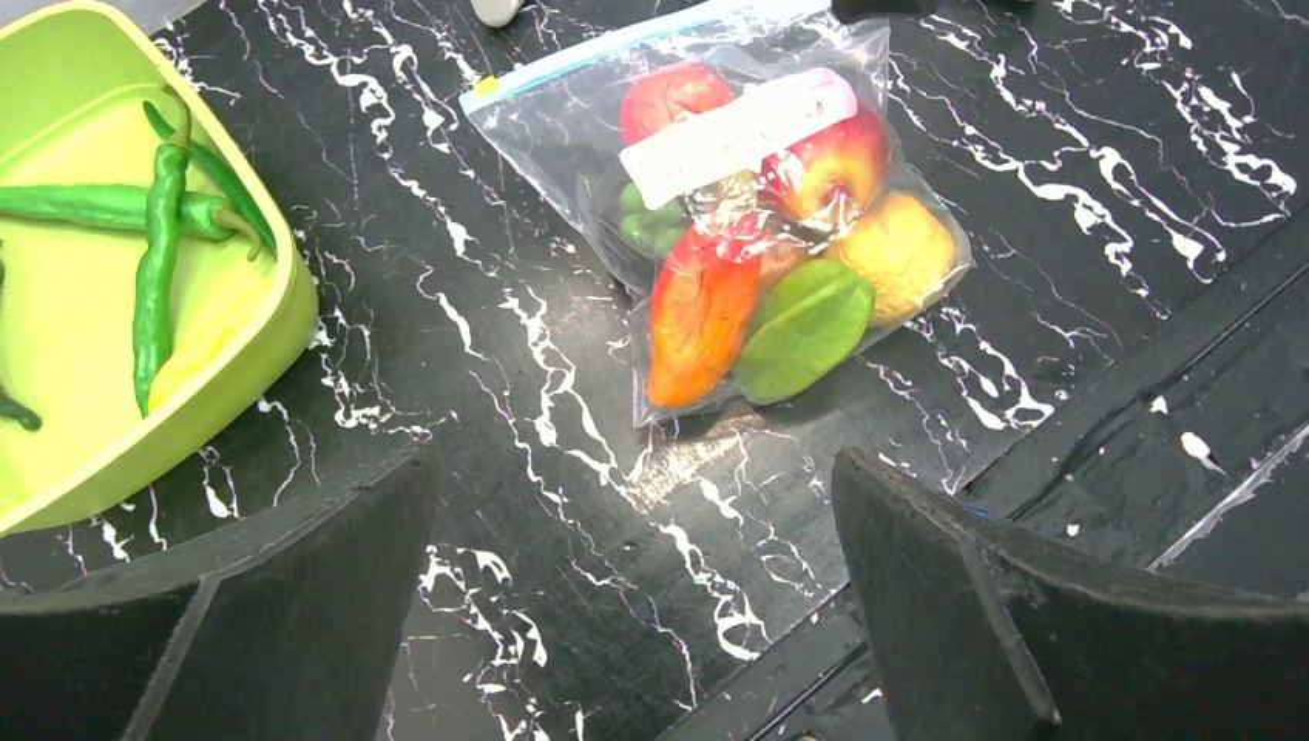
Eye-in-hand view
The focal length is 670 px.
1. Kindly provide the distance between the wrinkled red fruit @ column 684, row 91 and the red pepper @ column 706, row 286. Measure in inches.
4.6 in
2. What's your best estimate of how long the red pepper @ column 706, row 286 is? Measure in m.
0.092 m
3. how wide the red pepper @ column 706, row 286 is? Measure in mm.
52 mm
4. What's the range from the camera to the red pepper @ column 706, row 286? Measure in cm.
34.8 cm
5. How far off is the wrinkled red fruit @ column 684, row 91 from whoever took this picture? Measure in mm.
375 mm
